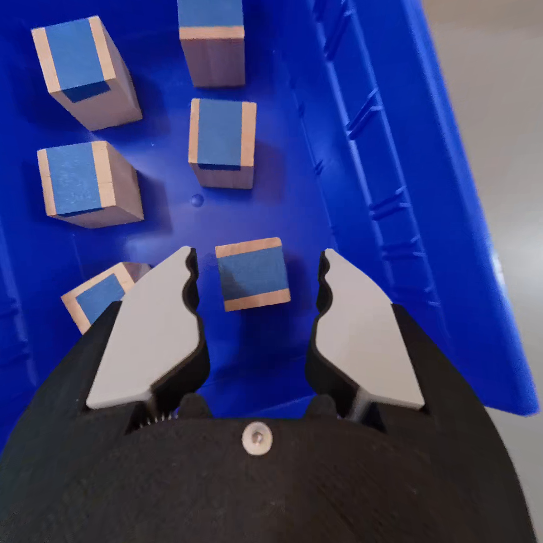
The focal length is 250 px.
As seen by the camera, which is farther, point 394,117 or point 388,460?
point 394,117

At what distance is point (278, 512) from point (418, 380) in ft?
0.15

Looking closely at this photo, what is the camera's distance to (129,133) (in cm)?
17.7

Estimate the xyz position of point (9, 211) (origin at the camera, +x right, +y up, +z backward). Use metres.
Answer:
(-0.144, 0.032, -0.131)

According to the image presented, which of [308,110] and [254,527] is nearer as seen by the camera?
[254,527]

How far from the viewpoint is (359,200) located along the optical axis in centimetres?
14.7

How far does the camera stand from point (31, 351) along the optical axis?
0.413 ft

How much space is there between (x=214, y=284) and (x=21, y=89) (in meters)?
0.18

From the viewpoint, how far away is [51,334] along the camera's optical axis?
13.9cm

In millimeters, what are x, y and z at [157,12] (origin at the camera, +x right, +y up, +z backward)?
(-79, 178, -166)

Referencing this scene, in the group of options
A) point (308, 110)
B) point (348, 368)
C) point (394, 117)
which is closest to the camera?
point (348, 368)

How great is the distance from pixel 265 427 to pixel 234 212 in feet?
0.50

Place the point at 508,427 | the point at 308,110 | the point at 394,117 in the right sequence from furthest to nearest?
the point at 508,427
the point at 308,110
the point at 394,117

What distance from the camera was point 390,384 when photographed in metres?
0.07

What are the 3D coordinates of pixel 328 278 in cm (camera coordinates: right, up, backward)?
(2.3, -0.3, -10.3)

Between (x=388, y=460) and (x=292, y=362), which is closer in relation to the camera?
(x=388, y=460)

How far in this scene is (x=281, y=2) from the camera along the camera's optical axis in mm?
166

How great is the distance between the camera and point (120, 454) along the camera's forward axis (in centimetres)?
4.7

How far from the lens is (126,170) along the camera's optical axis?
160 mm

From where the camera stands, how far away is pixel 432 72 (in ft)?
0.30

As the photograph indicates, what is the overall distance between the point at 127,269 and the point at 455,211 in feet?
0.52

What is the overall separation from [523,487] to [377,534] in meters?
0.27

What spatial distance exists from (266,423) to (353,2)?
16.8 cm
